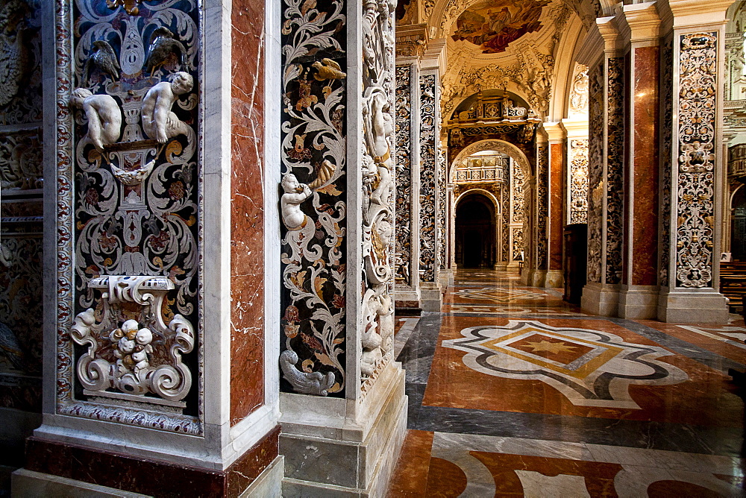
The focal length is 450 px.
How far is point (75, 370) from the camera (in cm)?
269.3
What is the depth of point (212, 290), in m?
2.429
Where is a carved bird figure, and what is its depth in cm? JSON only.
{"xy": [164, 49], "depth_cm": 254.4}
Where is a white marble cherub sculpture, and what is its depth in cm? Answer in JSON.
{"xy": [162, 108], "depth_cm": 252.2}
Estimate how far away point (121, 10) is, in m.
2.636
